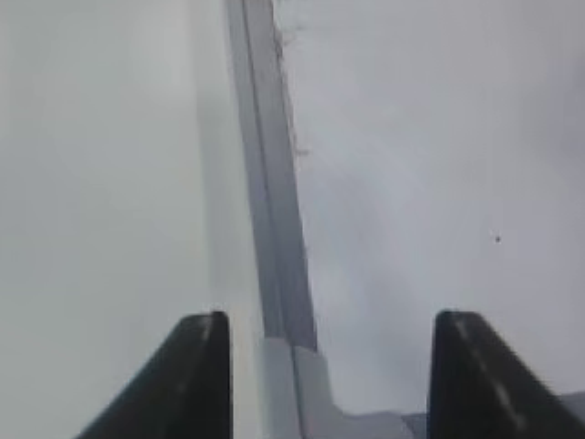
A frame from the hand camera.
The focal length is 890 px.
<question>Guess how far the spot at (573,137) is from the lens.
A) 221 millimetres
B) 152 millimetres
C) 470 millimetres
D) 323 millimetres</question>
<answer>D) 323 millimetres</answer>
<question>Compare the spot at (485,352) with the spot at (274,377): which one is closer to the camera?
A) the spot at (274,377)
B) the spot at (485,352)</question>
<answer>B) the spot at (485,352)</answer>
<question>does the spot at (106,24) exceed 500 millimetres in distance from the camera
A) No
B) Yes</question>
<answer>A) No</answer>
<question>Camera distance of the spot at (438,122)?
A) 325 millimetres
B) 509 millimetres
C) 1244 millimetres
D) 796 millimetres</question>
<answer>A) 325 millimetres</answer>
<question>How far does the camera sit from the spot at (132,90)?
A) 337 millimetres
B) 207 millimetres</question>
<answer>A) 337 millimetres</answer>
<question>Range to the spot at (436,296)?
A) 302 millimetres
B) 175 millimetres</question>
<answer>A) 302 millimetres</answer>
<question>Straight-line distance, the spot at (436,296) to the spot at (132,90)?
A) 226 millimetres
B) 82 millimetres
C) 136 millimetres</question>
<answer>C) 136 millimetres</answer>
